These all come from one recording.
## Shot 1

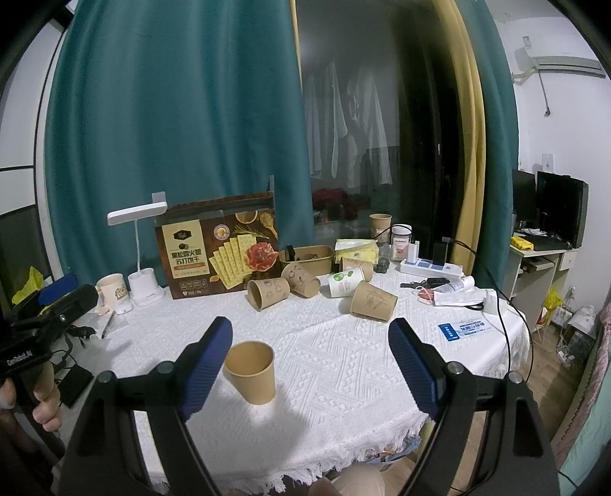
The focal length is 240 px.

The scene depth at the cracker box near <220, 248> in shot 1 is 23 inches.
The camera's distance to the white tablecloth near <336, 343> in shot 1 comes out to 17 inches.
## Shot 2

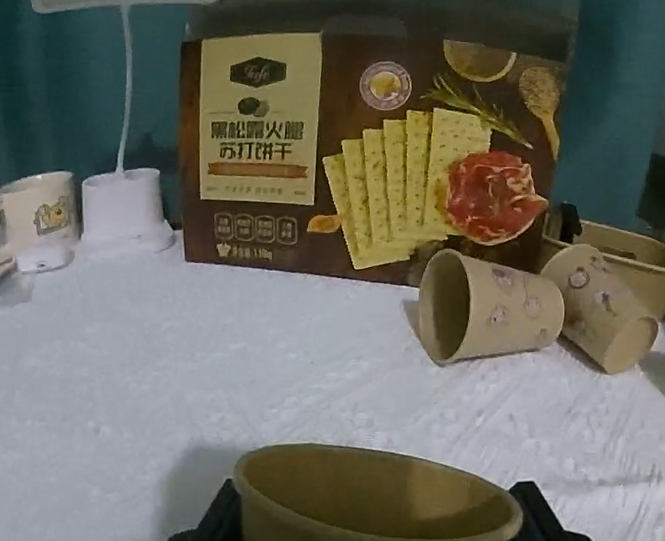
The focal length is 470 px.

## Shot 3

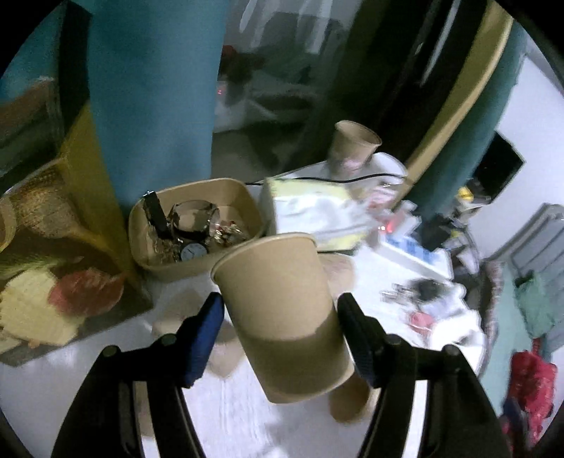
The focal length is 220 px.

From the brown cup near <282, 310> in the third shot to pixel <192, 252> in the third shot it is 8 inches.
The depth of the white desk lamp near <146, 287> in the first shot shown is 23 inches.
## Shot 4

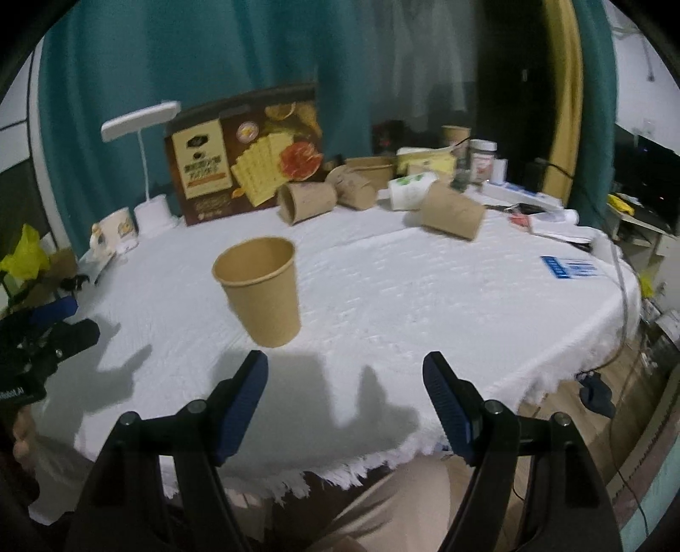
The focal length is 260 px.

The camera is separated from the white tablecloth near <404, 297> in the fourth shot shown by 11 inches.
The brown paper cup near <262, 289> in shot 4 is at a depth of 7 inches.
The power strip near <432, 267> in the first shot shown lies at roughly 24 inches from the camera.
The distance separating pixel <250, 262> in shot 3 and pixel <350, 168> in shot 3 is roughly 12 inches.
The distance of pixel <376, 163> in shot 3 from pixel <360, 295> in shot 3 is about 9 inches.
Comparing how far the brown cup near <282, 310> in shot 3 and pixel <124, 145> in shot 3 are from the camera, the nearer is the brown cup near <282, 310> in shot 3.
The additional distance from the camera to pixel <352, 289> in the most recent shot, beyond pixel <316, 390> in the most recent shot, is 4 inches.
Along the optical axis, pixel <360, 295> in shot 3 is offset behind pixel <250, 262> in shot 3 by 8 inches.
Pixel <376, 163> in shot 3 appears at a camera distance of 14 inches.
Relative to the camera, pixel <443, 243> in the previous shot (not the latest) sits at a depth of 13 inches.
